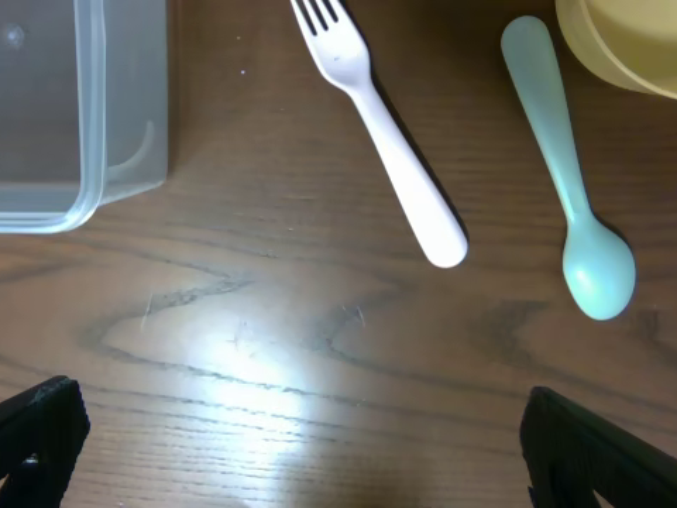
[request] Splitting the image down the middle and listing items per half, on which half's list, left or right, does the yellow bowl near (665, 48) not appear?
1. right
2. left
[reply] 2
[request] If a tool must reach the pale green spoon near (600, 263) from the side facing the white fork near (336, 44), is that left or right, from the camera's view?
1. left
2. right
[reply] 1
[request] Seen from the camera, which direction should I sweep my arm to get from the pale green spoon near (600, 263) over to the white fork near (336, 44): left or right?
1. left
2. right
[reply] 1
